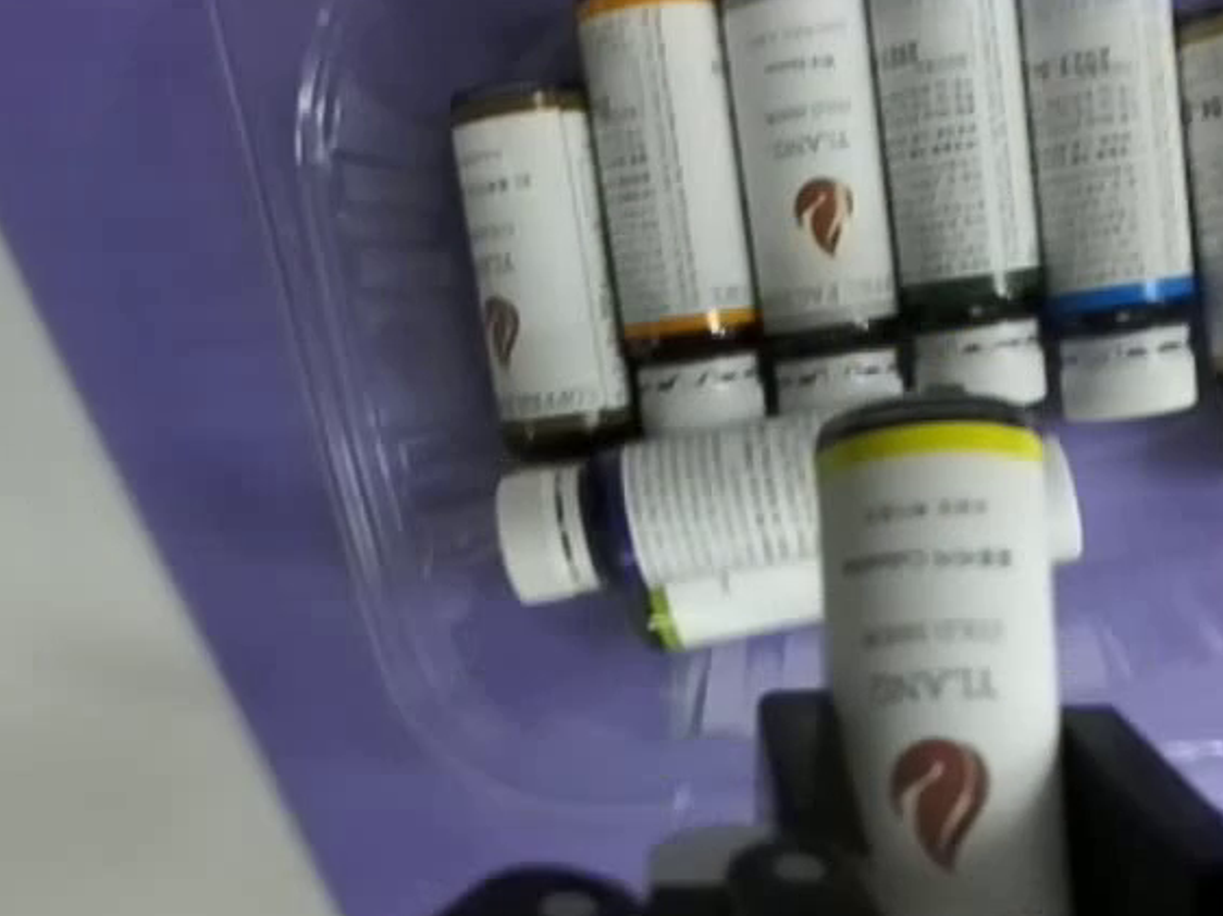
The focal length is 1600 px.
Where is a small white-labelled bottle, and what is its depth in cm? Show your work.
Position in the image: (939, 586)
Endpoints: (835, 719), (1059, 710)
Span in pixels = sqrt((1059 - 835)^2 + (719 - 710)^2) = 224 px
Real span: about 2.3 cm
Distance = focal length * real span / span in pixels = 1600 * 2.3 / 224 = 16.4 cm
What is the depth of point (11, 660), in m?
0.322
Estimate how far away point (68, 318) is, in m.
0.307
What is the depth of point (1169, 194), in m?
0.259
